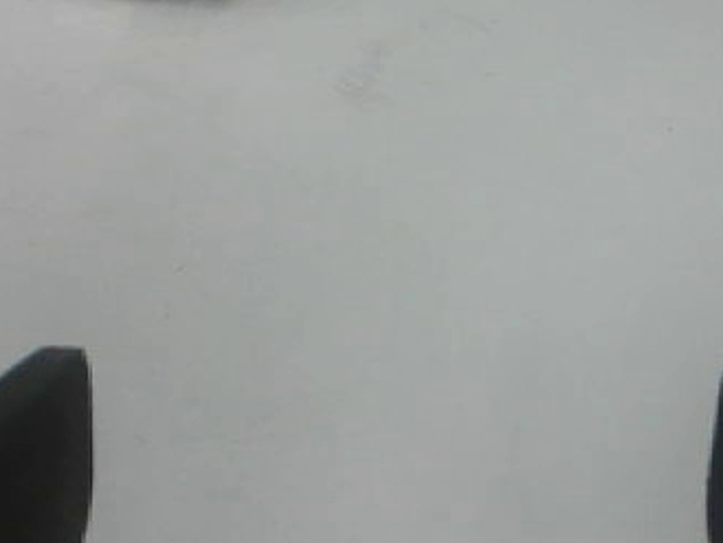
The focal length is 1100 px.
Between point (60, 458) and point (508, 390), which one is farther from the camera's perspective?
point (508, 390)

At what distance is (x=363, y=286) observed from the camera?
0.437 m

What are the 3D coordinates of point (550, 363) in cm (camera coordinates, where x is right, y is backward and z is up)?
(7.2, -41.9, -3.5)

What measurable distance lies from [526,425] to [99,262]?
17.7cm

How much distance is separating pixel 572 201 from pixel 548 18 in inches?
4.72

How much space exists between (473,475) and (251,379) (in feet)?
0.288

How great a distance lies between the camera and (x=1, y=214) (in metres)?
0.453

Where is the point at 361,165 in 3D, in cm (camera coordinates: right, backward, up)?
(0.0, -47.4, 4.6)

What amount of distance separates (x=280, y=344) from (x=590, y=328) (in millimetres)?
120

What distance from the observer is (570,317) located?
1.414 feet

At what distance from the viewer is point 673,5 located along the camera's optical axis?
54.7 centimetres

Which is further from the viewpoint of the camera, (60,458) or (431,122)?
(431,122)

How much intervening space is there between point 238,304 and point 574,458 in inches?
5.46

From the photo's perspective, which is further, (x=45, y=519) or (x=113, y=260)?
(x=113, y=260)

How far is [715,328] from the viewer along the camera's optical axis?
431 millimetres

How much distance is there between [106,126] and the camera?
19.05 inches

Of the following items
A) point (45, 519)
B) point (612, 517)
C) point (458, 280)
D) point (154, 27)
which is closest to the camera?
point (45, 519)

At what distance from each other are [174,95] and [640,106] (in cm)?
21.5

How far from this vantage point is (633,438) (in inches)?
15.82

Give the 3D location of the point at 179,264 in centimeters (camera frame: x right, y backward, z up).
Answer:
(-7.2, -44.2, 0.3)

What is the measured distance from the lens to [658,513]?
0.385 m

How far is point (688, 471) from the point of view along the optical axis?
15.55 inches

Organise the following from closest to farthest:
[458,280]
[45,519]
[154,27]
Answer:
[45,519]
[458,280]
[154,27]
